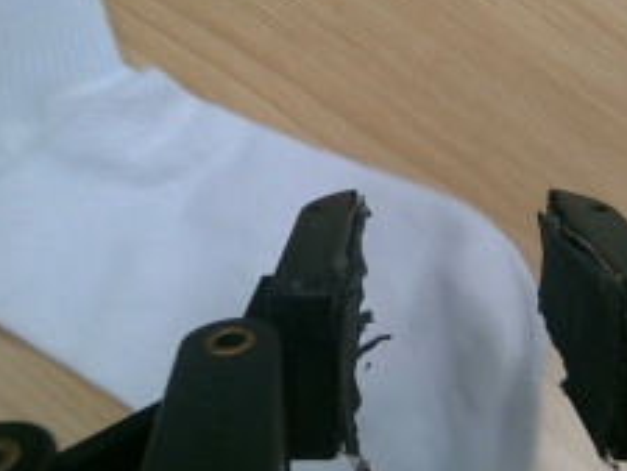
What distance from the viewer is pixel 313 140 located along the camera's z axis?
181 millimetres

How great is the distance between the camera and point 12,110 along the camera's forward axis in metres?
0.19

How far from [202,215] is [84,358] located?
45 millimetres

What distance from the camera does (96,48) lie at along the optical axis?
0.20 metres

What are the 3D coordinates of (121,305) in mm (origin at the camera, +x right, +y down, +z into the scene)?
(-47, 17, 160)

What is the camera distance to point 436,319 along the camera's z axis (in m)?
0.15

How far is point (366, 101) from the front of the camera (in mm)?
185

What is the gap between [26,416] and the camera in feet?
0.50

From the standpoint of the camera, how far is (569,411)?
135 mm

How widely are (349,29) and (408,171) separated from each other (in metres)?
0.06

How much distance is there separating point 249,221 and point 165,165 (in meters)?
0.03

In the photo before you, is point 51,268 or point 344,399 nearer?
point 344,399

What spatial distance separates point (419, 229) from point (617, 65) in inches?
3.47

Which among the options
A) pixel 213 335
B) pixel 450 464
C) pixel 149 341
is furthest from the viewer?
pixel 149 341

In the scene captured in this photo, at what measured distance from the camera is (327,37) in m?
0.20

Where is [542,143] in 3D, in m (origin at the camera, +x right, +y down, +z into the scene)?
(0.067, -0.027, 0.169)

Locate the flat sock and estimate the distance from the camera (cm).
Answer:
(93, 207), 17.4 cm

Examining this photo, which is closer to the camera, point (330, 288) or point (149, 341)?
point (330, 288)
